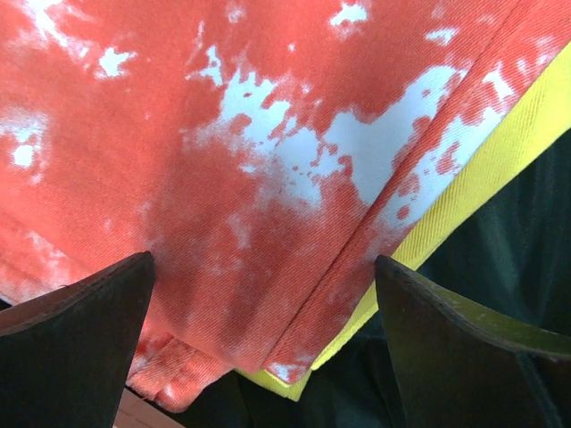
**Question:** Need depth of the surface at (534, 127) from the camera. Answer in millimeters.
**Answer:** 158 mm

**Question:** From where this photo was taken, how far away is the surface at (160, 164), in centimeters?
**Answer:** 15.6 cm

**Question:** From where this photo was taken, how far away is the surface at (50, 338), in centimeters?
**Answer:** 8.2 cm

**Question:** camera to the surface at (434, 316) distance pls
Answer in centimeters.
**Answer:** 9.3 cm

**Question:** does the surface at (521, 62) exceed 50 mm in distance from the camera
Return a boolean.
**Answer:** true

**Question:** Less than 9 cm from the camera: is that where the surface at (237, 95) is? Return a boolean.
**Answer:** false

